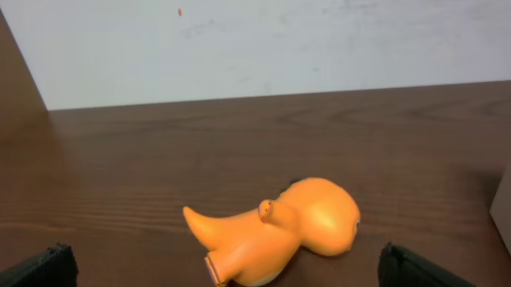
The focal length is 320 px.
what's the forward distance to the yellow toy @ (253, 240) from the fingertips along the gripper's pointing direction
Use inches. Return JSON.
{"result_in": 4.6}
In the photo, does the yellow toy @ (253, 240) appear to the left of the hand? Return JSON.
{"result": false}
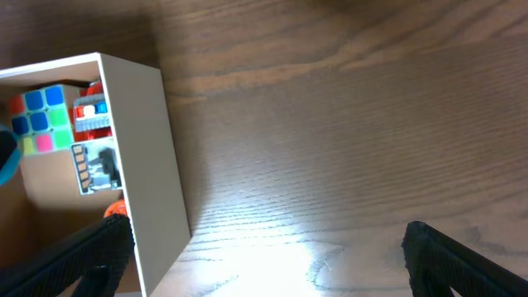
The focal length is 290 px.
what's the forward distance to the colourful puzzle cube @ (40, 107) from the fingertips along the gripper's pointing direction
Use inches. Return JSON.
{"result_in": 6.6}
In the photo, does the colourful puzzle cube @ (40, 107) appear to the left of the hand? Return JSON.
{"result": true}
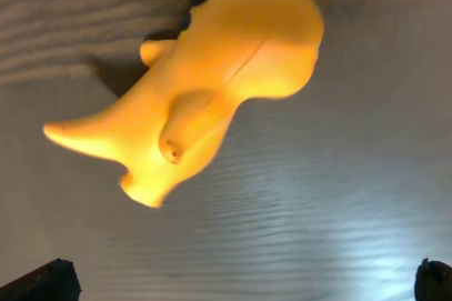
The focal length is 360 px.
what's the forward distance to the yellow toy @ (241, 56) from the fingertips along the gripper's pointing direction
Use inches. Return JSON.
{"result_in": 3.9}
